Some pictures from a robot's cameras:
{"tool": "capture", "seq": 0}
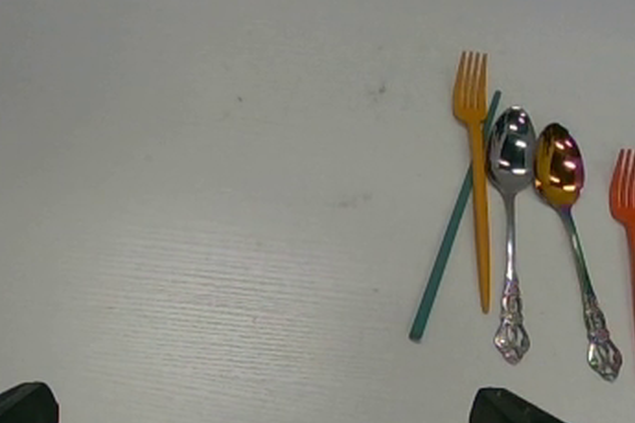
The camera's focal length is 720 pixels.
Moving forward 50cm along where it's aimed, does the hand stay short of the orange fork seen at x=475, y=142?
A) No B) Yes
A) No
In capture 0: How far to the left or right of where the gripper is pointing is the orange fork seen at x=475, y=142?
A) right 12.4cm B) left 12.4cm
A) right 12.4cm
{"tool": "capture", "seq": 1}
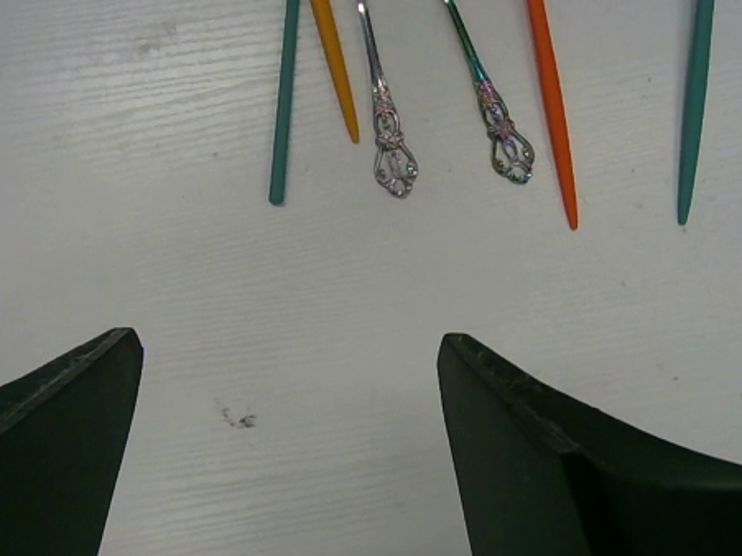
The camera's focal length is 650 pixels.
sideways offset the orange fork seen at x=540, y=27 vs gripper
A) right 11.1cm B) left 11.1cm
A) right 11.1cm
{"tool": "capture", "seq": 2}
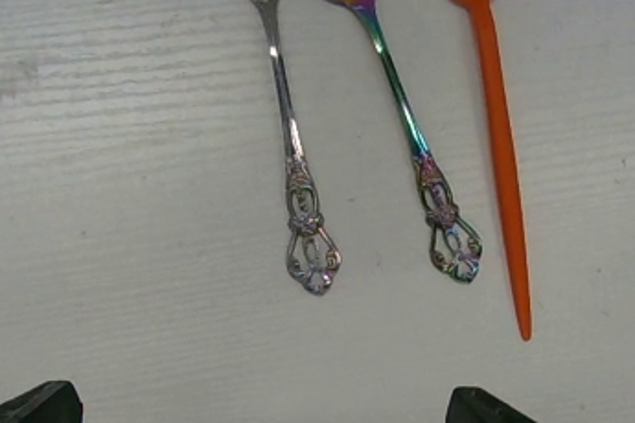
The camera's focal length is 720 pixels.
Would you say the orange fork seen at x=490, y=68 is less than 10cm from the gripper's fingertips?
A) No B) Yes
A) No
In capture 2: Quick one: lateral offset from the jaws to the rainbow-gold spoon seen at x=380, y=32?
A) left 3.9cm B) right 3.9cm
B) right 3.9cm
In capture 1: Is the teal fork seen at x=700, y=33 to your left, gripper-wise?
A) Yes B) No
B) No
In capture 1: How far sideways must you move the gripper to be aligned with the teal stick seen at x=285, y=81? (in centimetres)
Left 0.8cm
